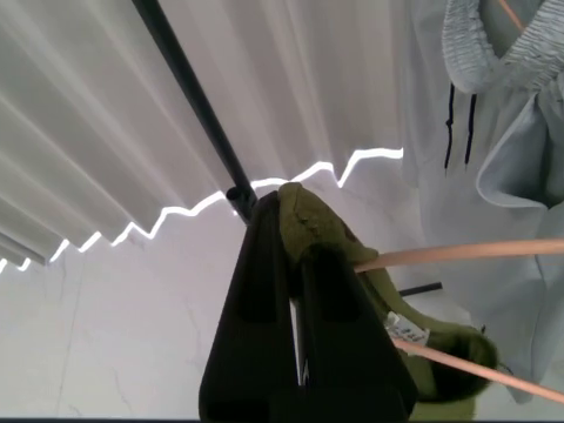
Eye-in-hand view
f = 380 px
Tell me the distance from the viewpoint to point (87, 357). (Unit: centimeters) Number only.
126.2
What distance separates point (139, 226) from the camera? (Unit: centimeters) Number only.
151.7
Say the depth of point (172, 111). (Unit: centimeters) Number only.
115.2
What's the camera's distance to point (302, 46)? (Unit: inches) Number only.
41.8
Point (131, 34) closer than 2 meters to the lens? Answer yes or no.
yes
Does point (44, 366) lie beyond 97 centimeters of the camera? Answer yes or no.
yes
